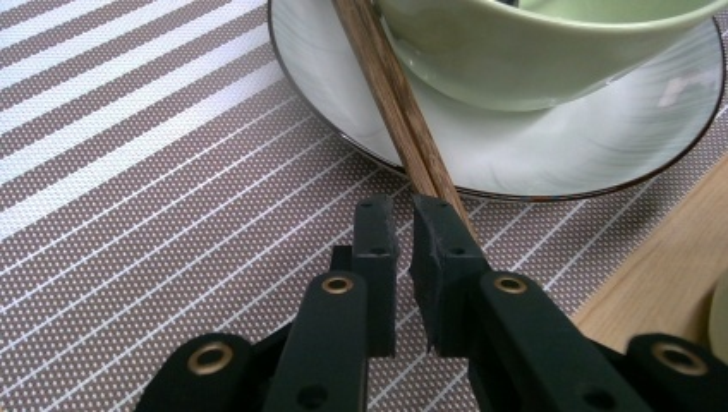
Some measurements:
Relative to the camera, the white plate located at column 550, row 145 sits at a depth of 152 mm.
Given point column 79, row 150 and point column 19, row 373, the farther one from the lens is point column 79, row 150.
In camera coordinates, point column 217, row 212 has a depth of 143 mm.
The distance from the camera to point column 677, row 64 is 153 mm.
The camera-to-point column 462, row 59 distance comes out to 115 mm.
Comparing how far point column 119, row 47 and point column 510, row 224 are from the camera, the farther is point column 119, row 47.
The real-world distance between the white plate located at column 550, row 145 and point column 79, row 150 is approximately 192 mm.
